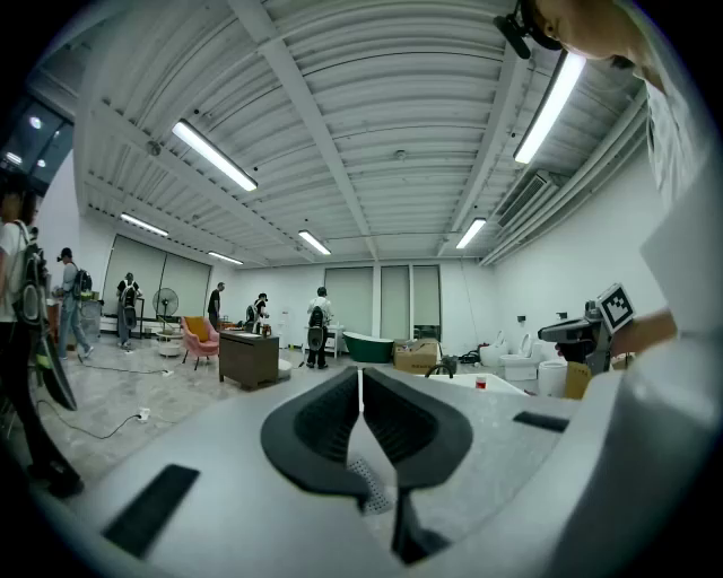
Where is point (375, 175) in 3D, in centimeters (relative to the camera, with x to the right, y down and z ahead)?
(22.5, -148.9, 209.5)

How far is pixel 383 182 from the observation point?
7.283 ft

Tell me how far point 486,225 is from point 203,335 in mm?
6168

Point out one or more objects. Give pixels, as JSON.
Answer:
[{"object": "mat", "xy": [369, 483]}]

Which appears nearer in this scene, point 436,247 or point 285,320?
point 436,247

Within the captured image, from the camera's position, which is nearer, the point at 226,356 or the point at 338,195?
the point at 226,356

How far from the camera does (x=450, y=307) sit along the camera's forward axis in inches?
171.45

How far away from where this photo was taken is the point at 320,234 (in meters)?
3.841

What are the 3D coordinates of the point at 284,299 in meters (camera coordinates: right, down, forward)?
(-2.515, 0.539, 5.401)

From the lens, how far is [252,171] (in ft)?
6.066

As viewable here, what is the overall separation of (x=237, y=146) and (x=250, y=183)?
0.503m

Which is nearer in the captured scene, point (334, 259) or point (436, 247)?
point (436, 247)

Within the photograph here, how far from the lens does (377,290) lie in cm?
495.9

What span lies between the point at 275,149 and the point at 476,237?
431.4cm

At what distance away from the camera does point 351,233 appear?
3779 mm

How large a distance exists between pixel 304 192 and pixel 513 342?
18.622 feet

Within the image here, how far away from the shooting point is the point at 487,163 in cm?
141.0

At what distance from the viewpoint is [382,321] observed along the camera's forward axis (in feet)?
15.706
